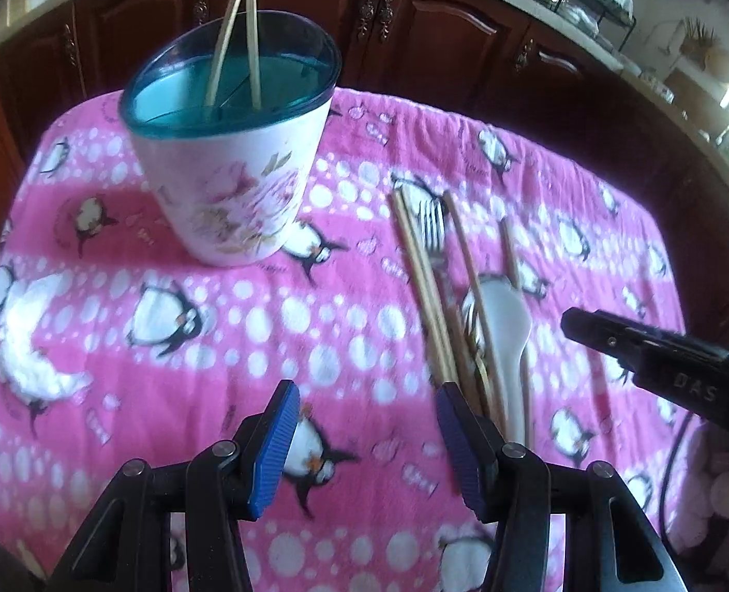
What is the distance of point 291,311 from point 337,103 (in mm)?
202

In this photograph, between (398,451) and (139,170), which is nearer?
(398,451)

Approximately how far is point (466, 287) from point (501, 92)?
0.861 m

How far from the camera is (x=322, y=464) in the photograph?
0.495ft

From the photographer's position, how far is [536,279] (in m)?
0.261

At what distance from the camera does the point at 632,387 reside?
22.4 centimetres

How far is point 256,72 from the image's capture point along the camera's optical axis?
15.7 centimetres

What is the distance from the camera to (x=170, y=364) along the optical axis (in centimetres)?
15.8

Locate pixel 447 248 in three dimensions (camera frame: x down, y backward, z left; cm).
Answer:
(-3.9, -25.3, -6.7)

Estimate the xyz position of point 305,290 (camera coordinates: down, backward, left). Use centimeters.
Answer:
(-0.4, -20.5, 3.8)

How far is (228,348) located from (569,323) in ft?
0.655

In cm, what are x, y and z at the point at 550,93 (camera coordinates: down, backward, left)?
(-65.4, -73.1, -58.2)

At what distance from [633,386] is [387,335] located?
26.3 centimetres

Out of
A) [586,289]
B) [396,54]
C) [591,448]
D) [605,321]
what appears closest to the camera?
[605,321]

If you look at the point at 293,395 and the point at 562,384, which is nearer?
the point at 293,395

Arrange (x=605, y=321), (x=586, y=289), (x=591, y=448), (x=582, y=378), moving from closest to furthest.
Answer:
(x=605, y=321) < (x=591, y=448) < (x=582, y=378) < (x=586, y=289)

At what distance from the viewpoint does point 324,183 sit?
10.21 inches

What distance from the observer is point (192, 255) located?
19.7cm

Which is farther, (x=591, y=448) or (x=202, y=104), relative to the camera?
(x=591, y=448)

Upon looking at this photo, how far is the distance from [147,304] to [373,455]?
0.168 m

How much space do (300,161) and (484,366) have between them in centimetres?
16.9

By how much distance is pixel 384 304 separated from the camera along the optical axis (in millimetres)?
212

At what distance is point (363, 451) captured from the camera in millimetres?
159
